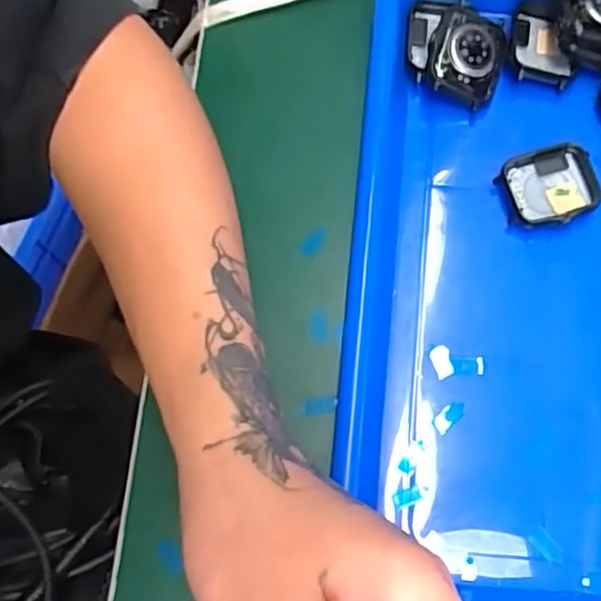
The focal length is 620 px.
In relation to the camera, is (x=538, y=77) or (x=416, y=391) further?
(x=538, y=77)

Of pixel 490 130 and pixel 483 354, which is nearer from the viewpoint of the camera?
pixel 483 354

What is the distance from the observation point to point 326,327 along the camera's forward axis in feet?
0.98

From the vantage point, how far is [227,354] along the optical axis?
0.22 m

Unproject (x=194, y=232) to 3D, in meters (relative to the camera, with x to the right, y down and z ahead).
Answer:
(-0.039, -0.024, 0.251)

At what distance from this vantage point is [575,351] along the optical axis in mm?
285

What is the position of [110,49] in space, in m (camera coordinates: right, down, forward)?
(-0.075, -0.100, 0.284)

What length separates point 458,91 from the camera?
1.065ft

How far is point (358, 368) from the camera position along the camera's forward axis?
0.29 m

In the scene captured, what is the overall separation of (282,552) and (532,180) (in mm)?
227

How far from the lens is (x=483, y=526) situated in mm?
259

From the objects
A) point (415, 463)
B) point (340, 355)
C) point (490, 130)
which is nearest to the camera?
point (415, 463)

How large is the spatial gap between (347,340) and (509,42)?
0.578 ft

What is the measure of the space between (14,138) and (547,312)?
9.77 inches

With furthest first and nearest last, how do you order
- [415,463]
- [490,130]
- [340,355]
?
[490,130], [340,355], [415,463]

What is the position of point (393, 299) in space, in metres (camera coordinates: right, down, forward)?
(0.046, 0.001, 0.302)

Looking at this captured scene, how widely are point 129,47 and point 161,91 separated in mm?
22

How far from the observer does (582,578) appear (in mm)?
244

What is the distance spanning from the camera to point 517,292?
0.966 feet

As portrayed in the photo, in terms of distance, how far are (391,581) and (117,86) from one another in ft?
0.73

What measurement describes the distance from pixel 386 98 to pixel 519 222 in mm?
97

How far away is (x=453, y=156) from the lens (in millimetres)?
327

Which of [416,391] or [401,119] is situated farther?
[401,119]
